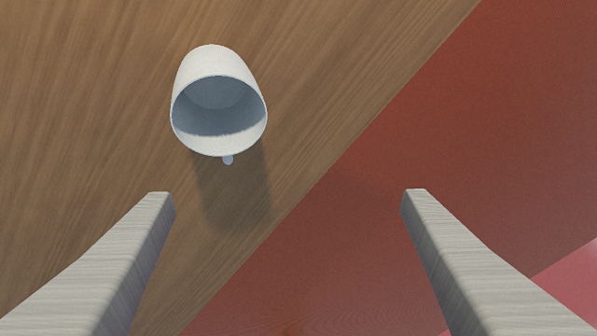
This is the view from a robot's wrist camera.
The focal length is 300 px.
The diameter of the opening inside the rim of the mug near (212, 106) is 7.3 cm.
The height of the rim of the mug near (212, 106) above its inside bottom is 7.3 cm.
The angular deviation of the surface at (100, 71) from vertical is 90°.
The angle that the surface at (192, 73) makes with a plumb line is 1°.
